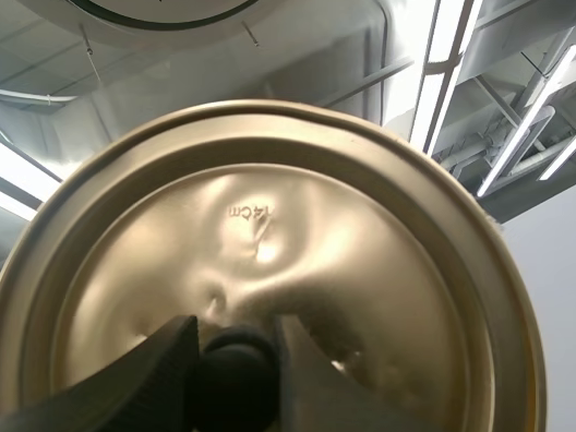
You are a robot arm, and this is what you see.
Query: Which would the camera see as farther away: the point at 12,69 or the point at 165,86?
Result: The point at 165,86.
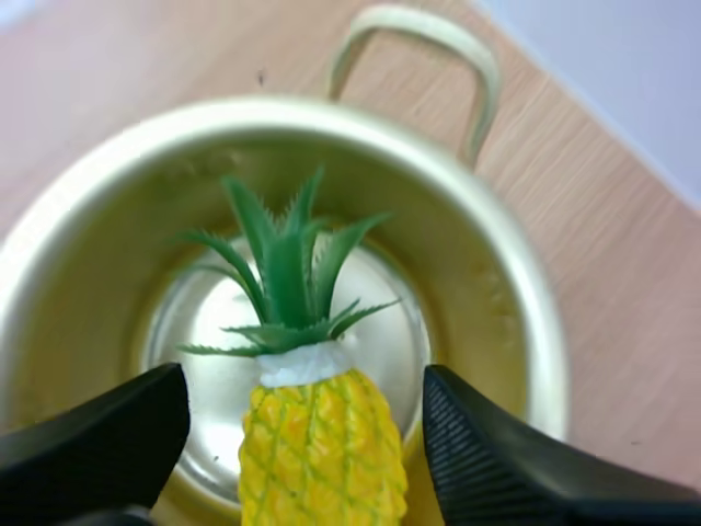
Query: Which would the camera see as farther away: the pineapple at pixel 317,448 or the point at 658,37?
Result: The point at 658,37.
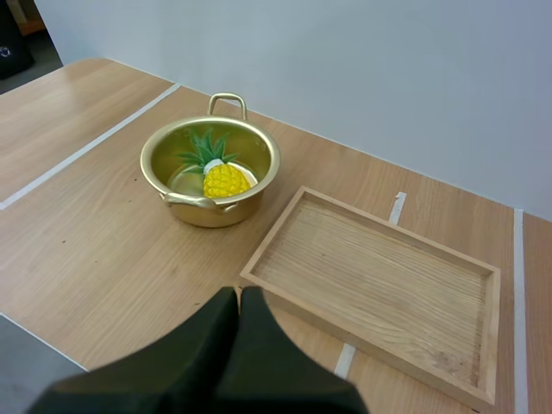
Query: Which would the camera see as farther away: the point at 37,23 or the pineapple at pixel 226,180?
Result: The point at 37,23.
